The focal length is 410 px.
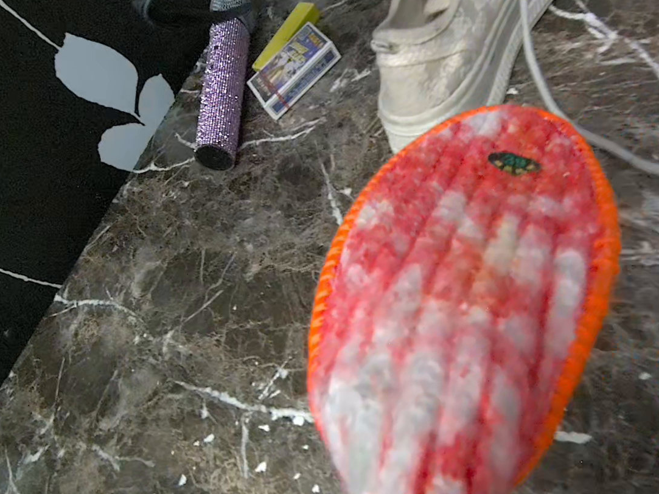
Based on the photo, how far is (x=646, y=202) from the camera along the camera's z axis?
7.72 inches

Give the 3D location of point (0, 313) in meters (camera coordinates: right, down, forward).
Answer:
(-0.364, 0.074, 0.547)

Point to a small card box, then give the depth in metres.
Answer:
[292, 67], 0.429 metres

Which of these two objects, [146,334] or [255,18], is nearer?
[146,334]

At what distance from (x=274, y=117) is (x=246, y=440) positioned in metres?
0.284

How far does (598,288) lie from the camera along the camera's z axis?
3.04 inches

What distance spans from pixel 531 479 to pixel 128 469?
29.9cm

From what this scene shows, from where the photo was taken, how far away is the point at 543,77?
0.272 metres

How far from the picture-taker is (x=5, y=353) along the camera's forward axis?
0.553m

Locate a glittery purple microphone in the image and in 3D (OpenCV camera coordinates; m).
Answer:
(222, 82), at (-0.103, -0.155, 0.463)

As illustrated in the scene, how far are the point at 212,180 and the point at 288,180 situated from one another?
108 millimetres

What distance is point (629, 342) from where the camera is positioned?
0.173 metres

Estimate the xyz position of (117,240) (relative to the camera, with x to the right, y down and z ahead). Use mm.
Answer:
(-227, -3, 512)

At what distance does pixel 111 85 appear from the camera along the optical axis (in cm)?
60.7

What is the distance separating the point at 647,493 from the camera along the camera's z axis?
145 mm

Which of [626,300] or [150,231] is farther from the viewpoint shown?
[150,231]

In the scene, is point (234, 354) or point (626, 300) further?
point (234, 354)

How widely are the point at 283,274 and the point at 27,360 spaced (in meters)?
0.342

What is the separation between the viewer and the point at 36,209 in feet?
1.843
